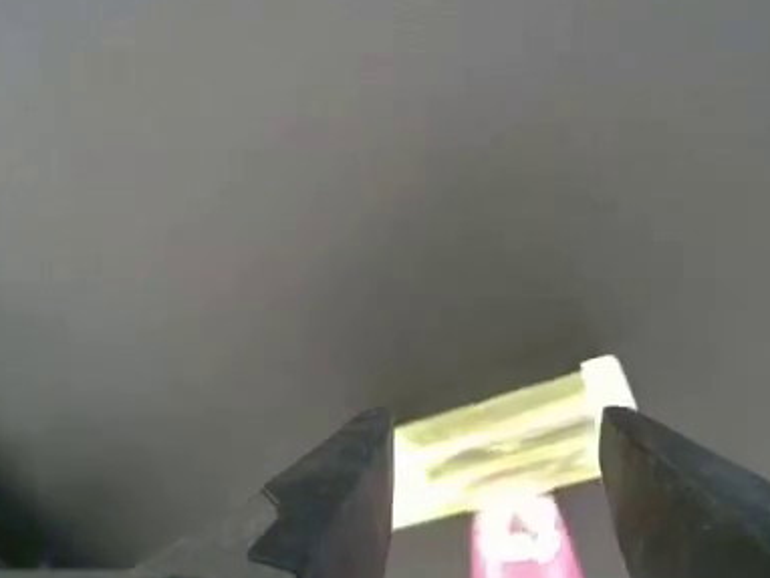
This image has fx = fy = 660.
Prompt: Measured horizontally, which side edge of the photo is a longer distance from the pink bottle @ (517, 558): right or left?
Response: left

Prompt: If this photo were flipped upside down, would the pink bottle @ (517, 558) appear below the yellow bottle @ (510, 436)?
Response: no

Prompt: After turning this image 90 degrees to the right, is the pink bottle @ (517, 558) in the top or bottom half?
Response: bottom

